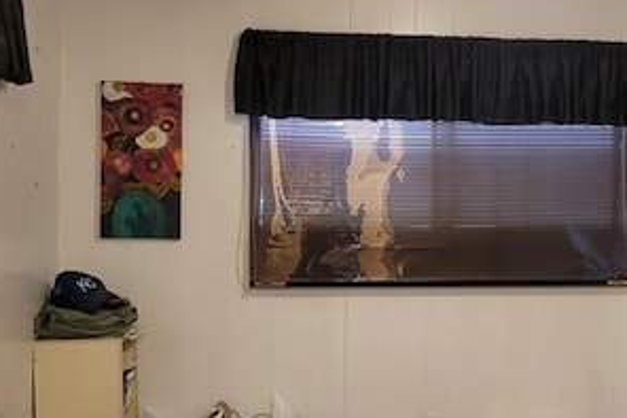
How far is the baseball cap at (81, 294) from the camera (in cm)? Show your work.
Edge pixels: (50, 287), (124, 301)
Physical size ≈ 30.1 cm
Size in pixels = √((124 - 50)² + (301 - 287)²) = 75 px
Focal length ≈ 870 px
Depth = focal length × physical size / size in pixels = 870 × 30.1 / 75 = 349.2 cm
